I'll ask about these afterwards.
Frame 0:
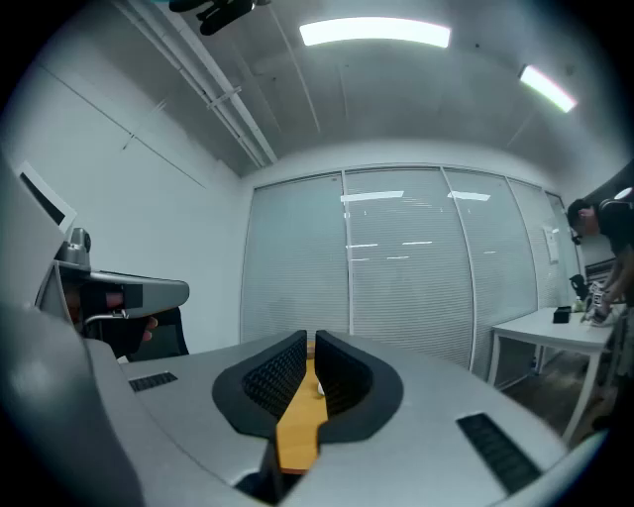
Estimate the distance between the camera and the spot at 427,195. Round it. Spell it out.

forty-three inches

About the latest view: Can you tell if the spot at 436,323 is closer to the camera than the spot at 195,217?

yes

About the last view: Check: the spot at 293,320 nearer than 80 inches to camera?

yes

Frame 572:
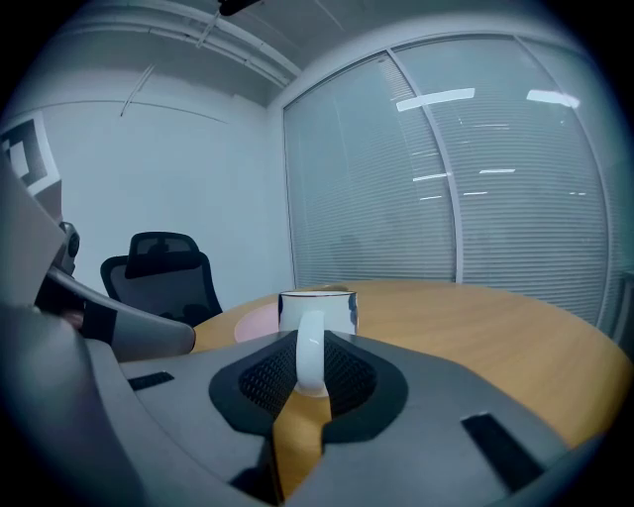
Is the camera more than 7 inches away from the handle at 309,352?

no

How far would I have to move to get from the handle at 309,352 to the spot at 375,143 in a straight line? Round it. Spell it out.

thirty-nine inches

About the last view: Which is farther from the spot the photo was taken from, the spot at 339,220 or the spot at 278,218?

the spot at 278,218

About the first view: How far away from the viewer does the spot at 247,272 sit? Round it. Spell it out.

fifty-four inches

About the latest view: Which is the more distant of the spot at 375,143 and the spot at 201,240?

the spot at 201,240

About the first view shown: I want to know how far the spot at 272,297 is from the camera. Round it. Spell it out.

forty-nine inches

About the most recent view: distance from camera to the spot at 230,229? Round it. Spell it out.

thirty-eight inches

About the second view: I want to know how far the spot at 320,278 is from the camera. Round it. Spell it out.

forty inches

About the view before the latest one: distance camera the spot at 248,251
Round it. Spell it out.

fifty-six inches

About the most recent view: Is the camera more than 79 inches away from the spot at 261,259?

no

